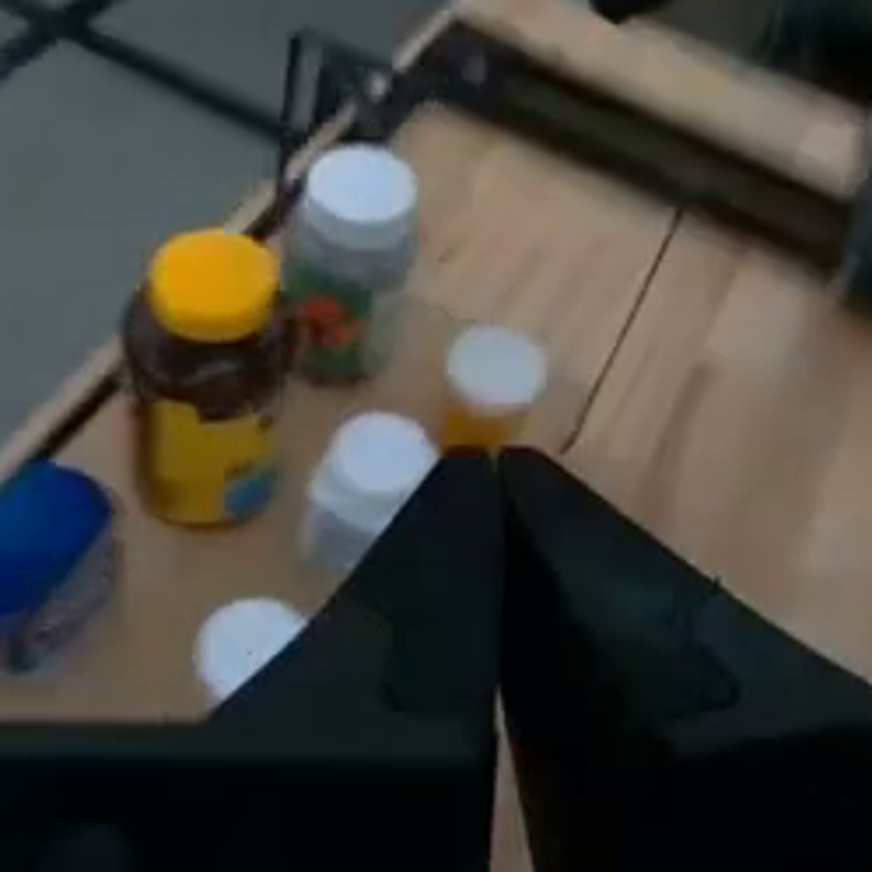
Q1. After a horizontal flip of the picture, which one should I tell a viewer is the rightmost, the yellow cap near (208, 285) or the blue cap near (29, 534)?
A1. the blue cap

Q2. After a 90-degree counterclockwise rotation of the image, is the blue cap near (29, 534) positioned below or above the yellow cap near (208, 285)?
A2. below

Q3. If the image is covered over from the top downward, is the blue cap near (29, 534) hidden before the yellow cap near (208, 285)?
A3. no

